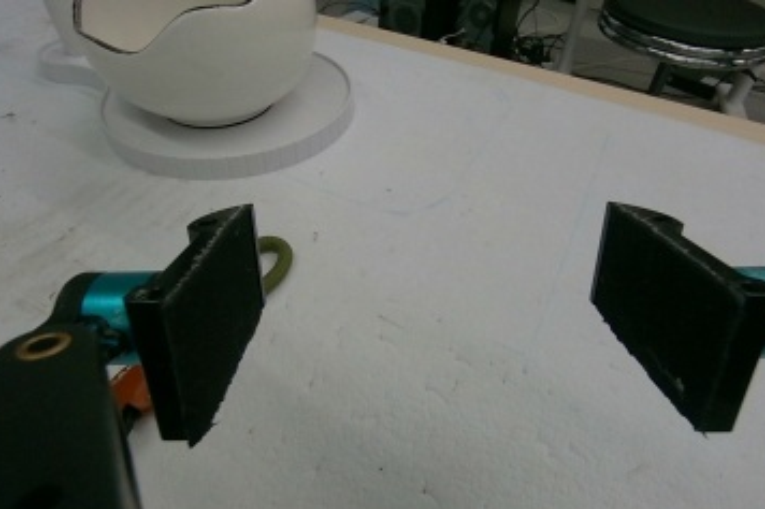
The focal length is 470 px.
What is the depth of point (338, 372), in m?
0.190
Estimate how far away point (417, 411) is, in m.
0.179
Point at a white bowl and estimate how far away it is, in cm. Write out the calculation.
Position in the image: (203, 59)
Opposite edges: (91, 63), (308, 63)
Size in the image = 308 - 91 = 217 px
True size ≈ 11.8 cm
Depth = focal length * true size / size in the image = 470 * 11.8 / 217 = 25.6 cm
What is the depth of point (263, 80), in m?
0.263
